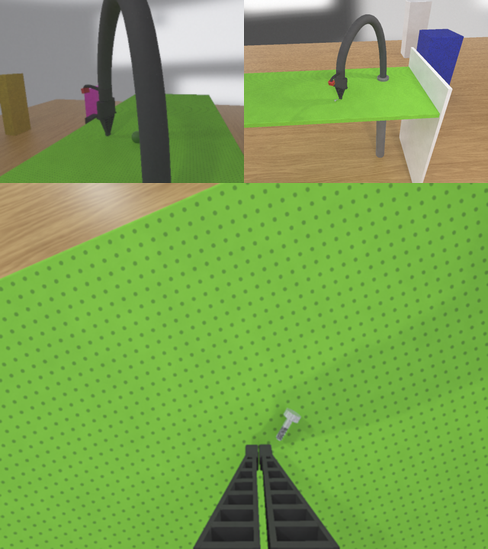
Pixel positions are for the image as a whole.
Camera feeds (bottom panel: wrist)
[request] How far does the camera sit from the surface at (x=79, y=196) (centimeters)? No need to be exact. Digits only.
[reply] 94
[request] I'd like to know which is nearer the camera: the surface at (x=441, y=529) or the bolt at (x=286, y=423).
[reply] bolt at (x=286, y=423)
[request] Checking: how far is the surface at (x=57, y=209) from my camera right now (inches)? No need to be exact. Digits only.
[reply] 37
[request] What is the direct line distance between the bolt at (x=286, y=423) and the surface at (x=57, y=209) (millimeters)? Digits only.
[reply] 1273
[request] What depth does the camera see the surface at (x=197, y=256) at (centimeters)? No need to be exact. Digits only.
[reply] 16
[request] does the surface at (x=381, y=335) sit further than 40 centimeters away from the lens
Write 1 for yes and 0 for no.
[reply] 0
